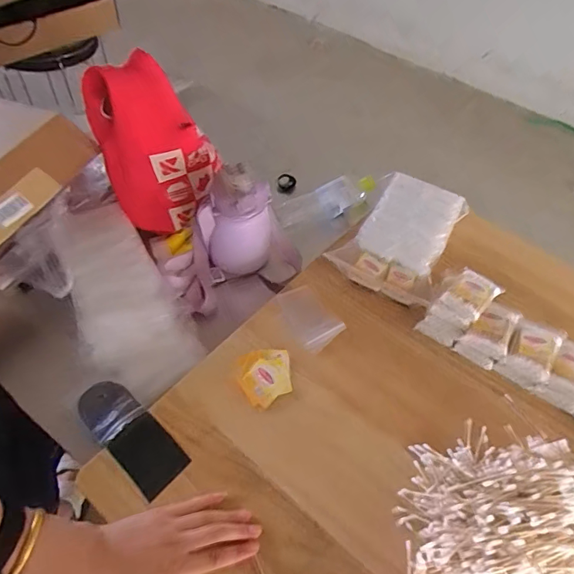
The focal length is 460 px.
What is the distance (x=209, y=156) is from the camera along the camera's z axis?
2.535ft

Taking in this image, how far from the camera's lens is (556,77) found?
6.175ft

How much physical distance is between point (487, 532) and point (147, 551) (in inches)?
13.23

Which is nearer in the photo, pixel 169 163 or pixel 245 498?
pixel 245 498

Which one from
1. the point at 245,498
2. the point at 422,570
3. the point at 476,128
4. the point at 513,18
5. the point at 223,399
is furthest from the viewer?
the point at 476,128

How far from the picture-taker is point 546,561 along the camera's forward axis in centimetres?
44.0

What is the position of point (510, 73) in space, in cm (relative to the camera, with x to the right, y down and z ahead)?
(93.5, -89.3, 190.5)

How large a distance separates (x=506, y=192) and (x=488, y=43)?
0.639 metres

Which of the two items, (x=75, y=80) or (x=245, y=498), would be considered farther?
(x=75, y=80)

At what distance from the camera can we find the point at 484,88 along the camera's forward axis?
2.015 meters

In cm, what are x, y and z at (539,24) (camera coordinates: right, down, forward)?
(95.4, -99.1, 172.6)

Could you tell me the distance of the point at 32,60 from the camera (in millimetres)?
1082

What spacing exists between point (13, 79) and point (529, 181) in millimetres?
2120

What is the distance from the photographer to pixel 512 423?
60.7 cm

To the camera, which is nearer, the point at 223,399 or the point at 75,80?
the point at 223,399

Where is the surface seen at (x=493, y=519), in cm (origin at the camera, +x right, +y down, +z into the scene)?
(20.6, 23.1, 45.4)

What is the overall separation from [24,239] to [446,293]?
0.617m

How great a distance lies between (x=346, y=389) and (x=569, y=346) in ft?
1.043

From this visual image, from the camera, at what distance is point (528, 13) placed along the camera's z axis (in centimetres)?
169.3

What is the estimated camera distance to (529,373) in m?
0.607

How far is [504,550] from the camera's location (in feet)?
1.464

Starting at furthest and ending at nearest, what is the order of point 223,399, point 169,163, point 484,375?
point 169,163, point 484,375, point 223,399
